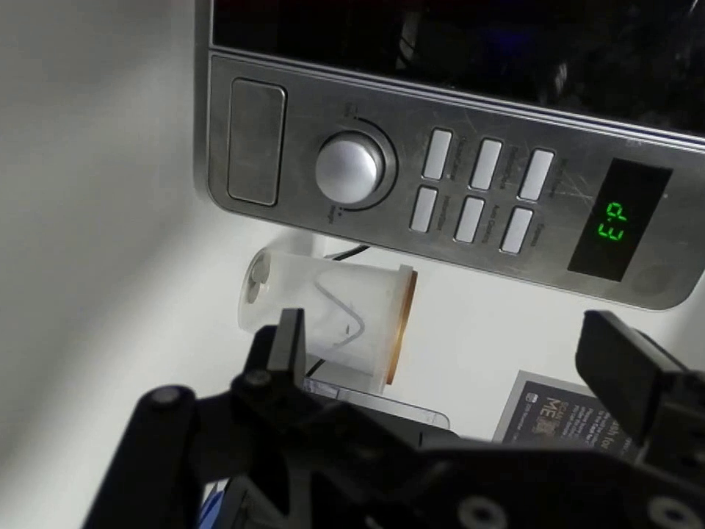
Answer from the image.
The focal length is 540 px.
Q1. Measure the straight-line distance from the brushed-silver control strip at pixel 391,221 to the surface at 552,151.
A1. roughly 2.9 in

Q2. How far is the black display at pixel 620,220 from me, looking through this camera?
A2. roughly 8.9 in

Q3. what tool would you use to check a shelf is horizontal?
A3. a spirit level

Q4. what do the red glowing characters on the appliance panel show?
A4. The glowing characters are green, not red.

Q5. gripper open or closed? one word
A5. open

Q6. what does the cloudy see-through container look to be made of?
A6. translucent plastic

